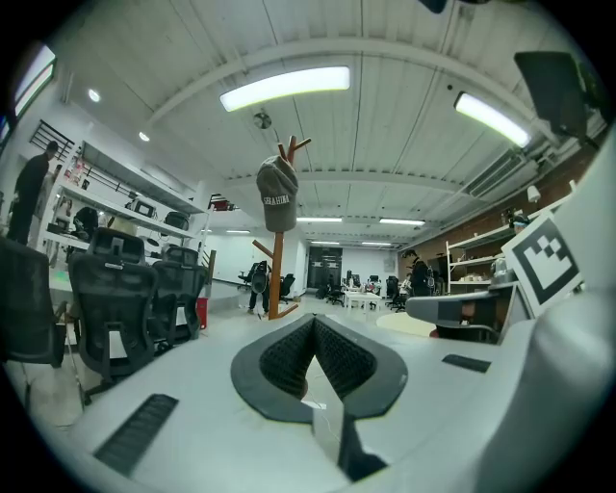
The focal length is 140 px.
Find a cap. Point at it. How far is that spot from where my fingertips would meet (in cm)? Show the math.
Where the fingertips would meet: pixel (319, 311), depth ≈ 11.0 cm
Cap: pixel (276, 180), depth ≈ 43.4 cm
Ahead = object depth − fingertip depth = 43.4 − 11.0 = 32.4 cm
Right of the fingertips ≈ -11.2 cm
Down from the fingertips ≈ -25.9 cm
Total distance = √(ahead² + right² + down²) = √(32.4² + (-11.2)² + (-25.9)²) = 43.0 cm
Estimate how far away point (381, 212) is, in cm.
365.5
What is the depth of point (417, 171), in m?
1.996
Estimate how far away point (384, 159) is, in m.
1.913
